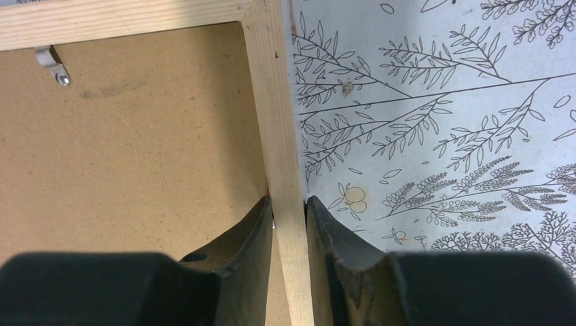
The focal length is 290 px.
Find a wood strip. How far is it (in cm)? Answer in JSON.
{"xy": [263, 20], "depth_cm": 11.3}
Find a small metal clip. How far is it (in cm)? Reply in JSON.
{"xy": [47, 57], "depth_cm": 13.0}
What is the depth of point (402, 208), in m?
0.155
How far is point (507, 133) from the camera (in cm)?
13.1
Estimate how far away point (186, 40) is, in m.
0.124
